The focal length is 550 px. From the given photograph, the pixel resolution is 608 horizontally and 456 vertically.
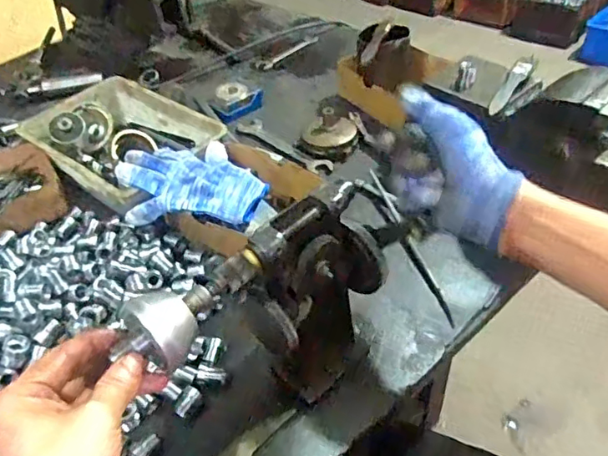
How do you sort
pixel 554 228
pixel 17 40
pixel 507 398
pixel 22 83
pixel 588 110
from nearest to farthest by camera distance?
pixel 554 228, pixel 588 110, pixel 22 83, pixel 507 398, pixel 17 40

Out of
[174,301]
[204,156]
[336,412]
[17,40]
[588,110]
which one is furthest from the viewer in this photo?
[17,40]

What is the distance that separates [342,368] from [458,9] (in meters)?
2.302

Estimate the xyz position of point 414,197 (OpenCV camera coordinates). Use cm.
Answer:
(8.9, -2.5, 44.8)

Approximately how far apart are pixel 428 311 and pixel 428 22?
7.105 ft

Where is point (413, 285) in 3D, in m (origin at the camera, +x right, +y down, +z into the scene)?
(0.115, 0.060, 0.583)

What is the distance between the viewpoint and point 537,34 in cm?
240.2

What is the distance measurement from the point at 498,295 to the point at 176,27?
76.0 cm

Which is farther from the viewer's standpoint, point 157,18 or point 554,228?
point 157,18

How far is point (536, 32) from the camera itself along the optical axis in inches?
94.43

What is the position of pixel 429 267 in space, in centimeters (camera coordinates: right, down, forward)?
(13.5, 4.3, 59.7)

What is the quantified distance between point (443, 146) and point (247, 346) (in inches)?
9.82

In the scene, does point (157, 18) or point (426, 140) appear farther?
point (157, 18)

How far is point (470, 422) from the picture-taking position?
1106 mm

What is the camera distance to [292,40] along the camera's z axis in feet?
3.412

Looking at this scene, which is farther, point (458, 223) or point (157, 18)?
point (157, 18)

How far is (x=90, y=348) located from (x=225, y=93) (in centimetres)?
58.9

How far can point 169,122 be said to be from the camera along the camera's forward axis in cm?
76.7

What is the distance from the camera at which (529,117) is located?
0.593 m

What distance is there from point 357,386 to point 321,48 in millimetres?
684

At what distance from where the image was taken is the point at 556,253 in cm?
41.6

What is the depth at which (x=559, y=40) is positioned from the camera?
2391 millimetres

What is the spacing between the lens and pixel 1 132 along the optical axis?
77.4 cm
